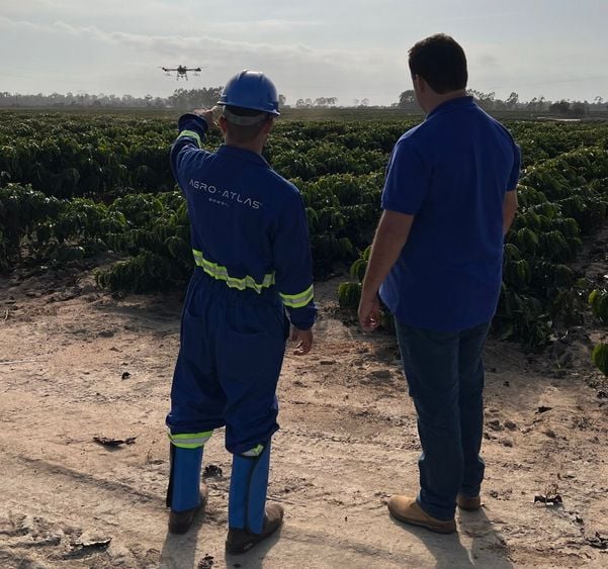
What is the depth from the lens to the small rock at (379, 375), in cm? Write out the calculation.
Opposite edges: (370, 374), (391, 374)
Physical size parallel to the image plane ≈ 14.4 cm
Apparent size = 391 - 370 = 21 px
Focal length ≈ 700 px
Distance from the camera = focal length · physical size / apparent size = 700 · 14.4 / 21 = 480.0 cm
